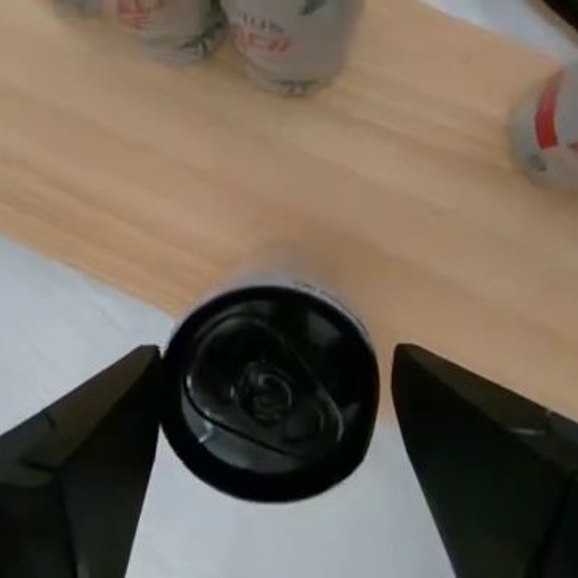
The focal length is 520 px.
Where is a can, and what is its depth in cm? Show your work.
Pixel: (270, 370)
Endpoints: (270, 273), (270, 501)
Apparent size = 501 - 273 = 228 px
True size ≈ 5.5 cm
Distance = focal length * true size / apparent size = 520 * 5.5 / 228 = 12.5 cm
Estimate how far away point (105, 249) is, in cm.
28.6
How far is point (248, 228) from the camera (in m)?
0.275
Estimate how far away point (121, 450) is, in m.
0.077
